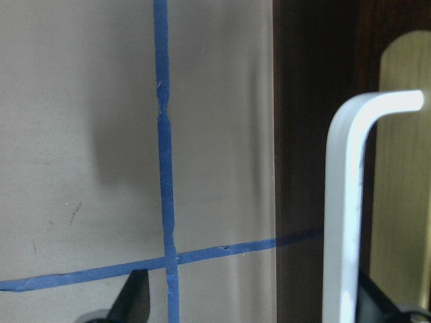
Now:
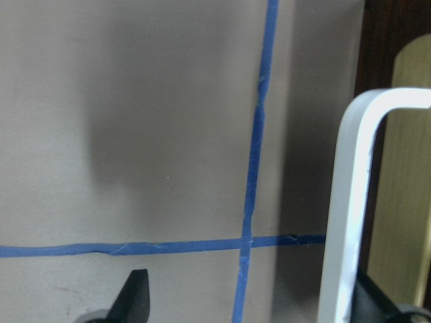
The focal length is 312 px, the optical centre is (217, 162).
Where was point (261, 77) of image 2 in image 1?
[159, 81]
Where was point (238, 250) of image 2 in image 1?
[164, 269]
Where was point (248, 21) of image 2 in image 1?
[133, 21]
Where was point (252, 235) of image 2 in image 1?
[177, 251]
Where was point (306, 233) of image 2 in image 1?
[240, 241]
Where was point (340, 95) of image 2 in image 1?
[257, 91]
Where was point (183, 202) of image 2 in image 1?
[90, 227]
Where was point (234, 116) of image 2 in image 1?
[133, 128]
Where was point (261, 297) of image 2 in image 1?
[199, 314]
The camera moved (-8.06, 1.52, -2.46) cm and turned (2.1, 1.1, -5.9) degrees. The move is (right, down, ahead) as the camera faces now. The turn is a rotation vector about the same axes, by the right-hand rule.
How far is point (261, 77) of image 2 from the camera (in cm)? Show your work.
In image 1: (159, 81)
Lens distortion: small
Corrected for the turn = (159, 81) rotated by (-2.1, -1.1, 5.9) degrees = (161, 87)
Parallax in x = 161 - 261 = -100 px
Pixels from centre = 161 - 217 = -56 px
Depth = (focal length × move right - pixels from centre × move ahead) / parallax = (312 × (-8.06) - (-56) × (-2.46)) / (-100) = (-2514.72 - 137.76) / (-100) = -2652.48 / (-100) = 26.5 cm
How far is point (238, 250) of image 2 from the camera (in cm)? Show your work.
In image 1: (164, 269)
Lens distortion: small
Corrected for the turn = (164, 269) rotated by (-2.1, -1.1, 5.9) degrees = (146, 276)
Parallax in x = 146 - 238 = -92 px
Pixels from centre = 146 - 217 = -71 px
Depth = (focal length × move right - pixels from centre × move ahead) / parallax = (312 × (-8.06) - (-71) × (-2.46)) / (-92) = (-2514.72 - 174.66) / (-92) = -2689.38 / (-92) = 29.2 cm
